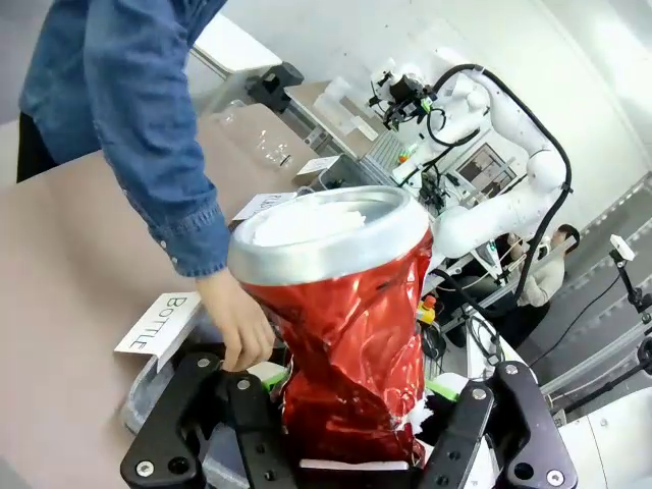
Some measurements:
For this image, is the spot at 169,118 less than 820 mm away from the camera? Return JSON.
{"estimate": true}
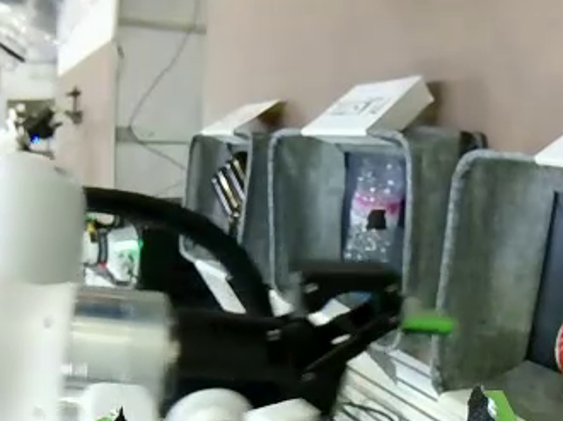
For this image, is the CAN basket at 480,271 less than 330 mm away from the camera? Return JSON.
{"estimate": false}
